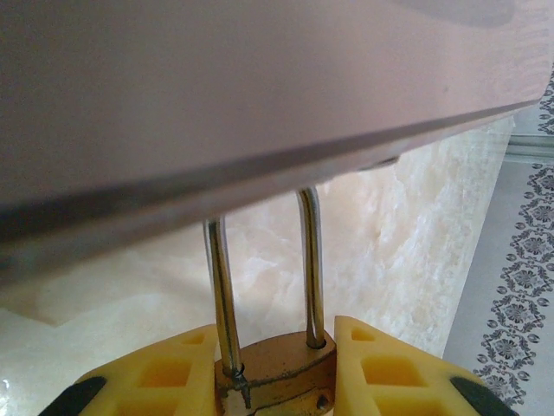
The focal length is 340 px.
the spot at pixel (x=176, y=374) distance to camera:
7 cm
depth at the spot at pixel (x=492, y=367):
54 cm
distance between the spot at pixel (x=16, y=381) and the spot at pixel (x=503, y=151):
68 cm
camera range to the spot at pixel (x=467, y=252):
51 cm
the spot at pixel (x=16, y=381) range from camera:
9 cm
